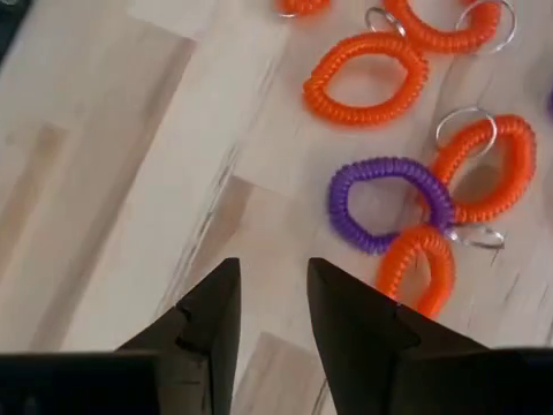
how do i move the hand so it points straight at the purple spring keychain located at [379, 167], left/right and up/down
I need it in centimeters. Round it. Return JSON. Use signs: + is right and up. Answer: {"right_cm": 5, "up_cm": 1}
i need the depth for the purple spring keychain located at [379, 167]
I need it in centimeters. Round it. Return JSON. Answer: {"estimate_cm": 17}
